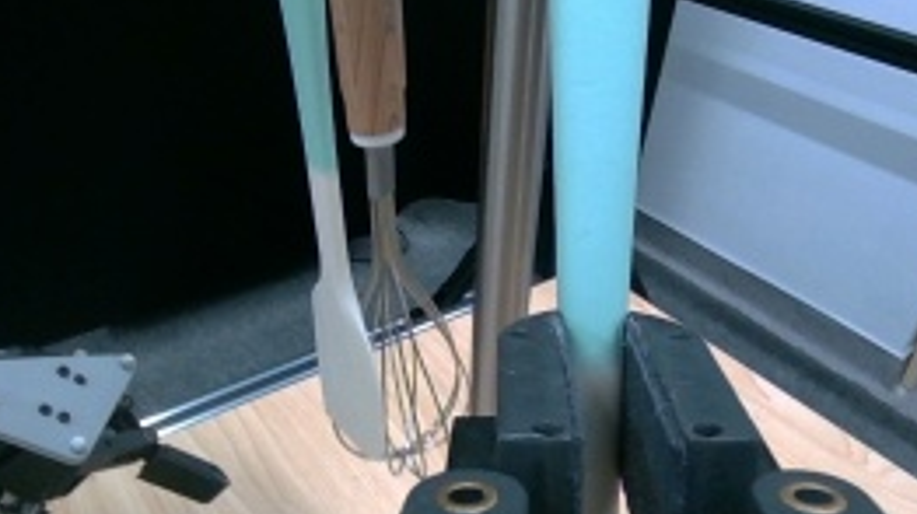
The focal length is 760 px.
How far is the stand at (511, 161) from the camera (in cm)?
21.7
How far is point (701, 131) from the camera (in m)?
1.701
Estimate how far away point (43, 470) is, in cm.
30.5
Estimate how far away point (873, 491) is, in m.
0.502
